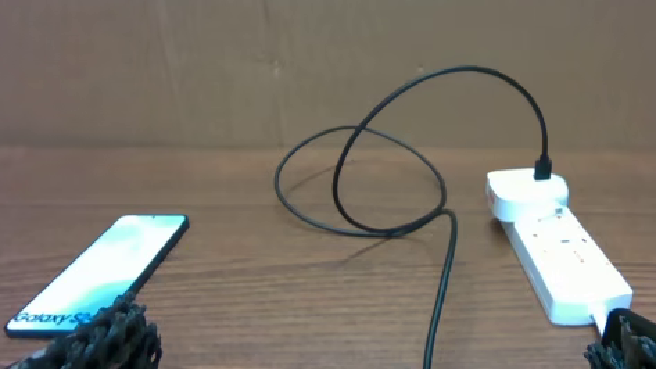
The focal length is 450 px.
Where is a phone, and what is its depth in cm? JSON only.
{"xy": [113, 268], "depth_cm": 38.9}
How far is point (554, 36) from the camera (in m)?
0.558
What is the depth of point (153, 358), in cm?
9.4
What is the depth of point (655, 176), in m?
0.536
